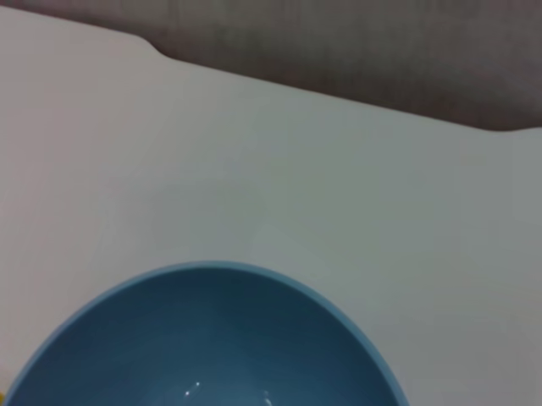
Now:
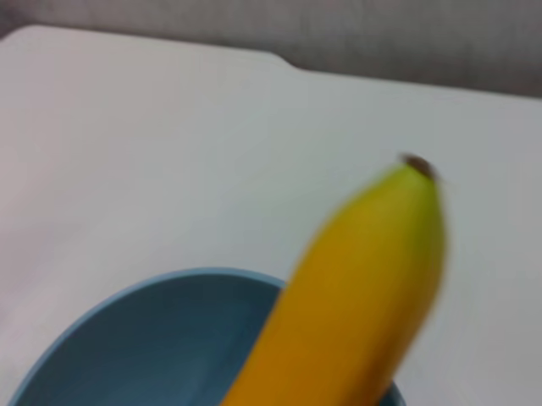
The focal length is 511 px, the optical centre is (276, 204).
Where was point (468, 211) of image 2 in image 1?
[306, 208]
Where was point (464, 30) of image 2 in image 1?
[323, 34]
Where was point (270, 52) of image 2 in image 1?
[138, 36]
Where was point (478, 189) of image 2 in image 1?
[318, 189]
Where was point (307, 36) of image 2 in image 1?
[177, 23]
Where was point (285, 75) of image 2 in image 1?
[151, 61]
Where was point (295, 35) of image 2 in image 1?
[165, 20]
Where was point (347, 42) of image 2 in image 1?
[216, 34]
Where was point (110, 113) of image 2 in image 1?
out of view
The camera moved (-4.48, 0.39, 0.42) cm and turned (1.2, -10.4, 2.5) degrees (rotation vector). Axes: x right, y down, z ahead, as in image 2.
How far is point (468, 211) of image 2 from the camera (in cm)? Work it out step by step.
In image 1: (306, 208)
Lens distortion: small
With the camera's turn undone = (306, 208) rotated by (-1.2, 10.4, -2.5) degrees = (402, 216)
Parallax in x = 402 - 468 = -66 px
Pixels from centre = 402 - 276 = 126 px
Depth = (focal length * move right - pixels from centre * move ahead) / parallax = (511 * (-4.48) - 126 * 0.42) / (-66) = (-2289.28 - 52.92) / (-66) = -2342.2 / (-66) = 35.5 cm
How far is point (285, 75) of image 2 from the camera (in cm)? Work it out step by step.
In image 1: (151, 61)
Lens distortion: small
With the camera's turn undone = (151, 61) rotated by (-1.2, 10.4, -2.5) degrees = (241, 80)
Parallax in x = 241 - 285 = -44 px
Pixels from centre = 241 - 276 = -35 px
Depth = (focal length * move right - pixels from centre * move ahead) / parallax = (511 * (-4.48) - (-35) * 0.42) / (-44) = (-2289.28 - (-14.7)) / (-44) = -2274.58 / (-44) = 51.7 cm
